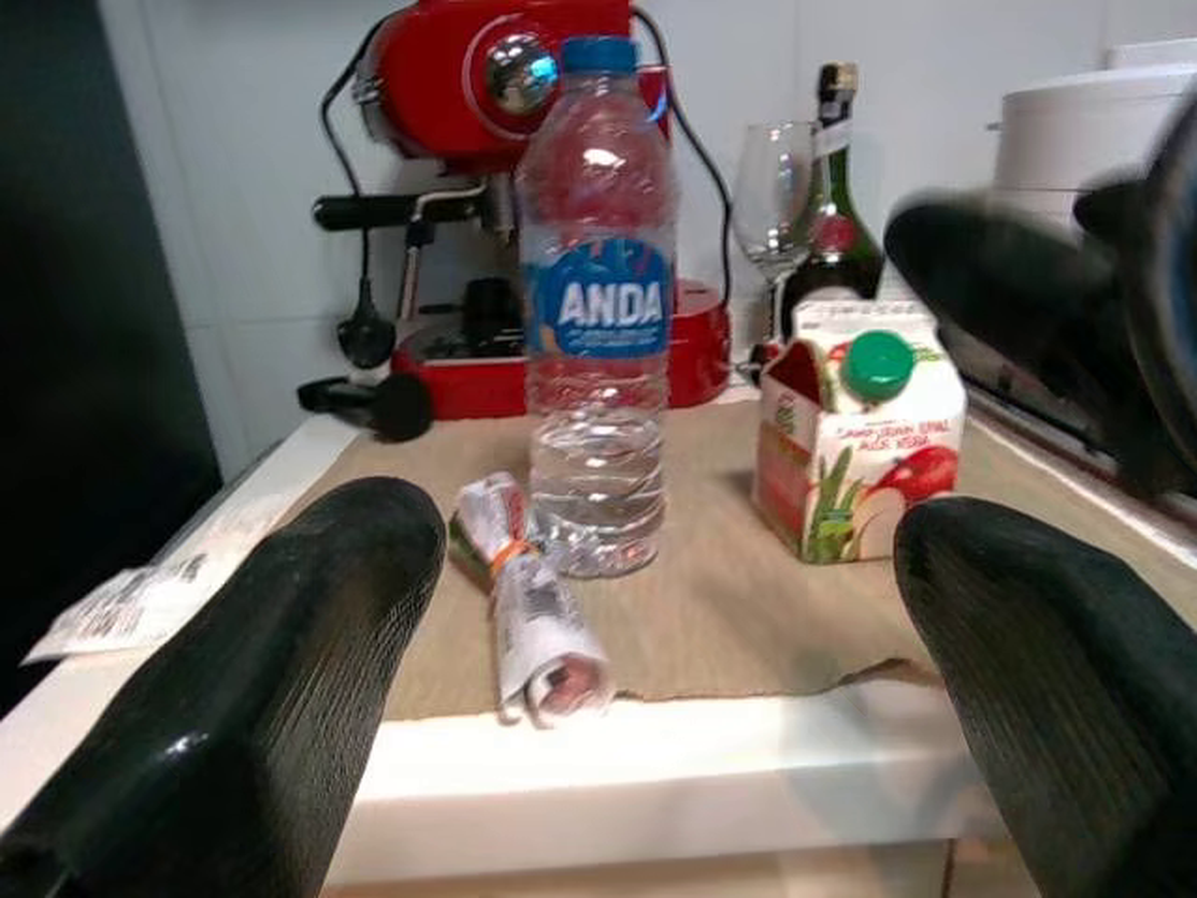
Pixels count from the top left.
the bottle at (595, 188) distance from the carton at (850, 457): 150 mm.
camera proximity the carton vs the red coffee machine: The carton.
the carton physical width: 88 mm.
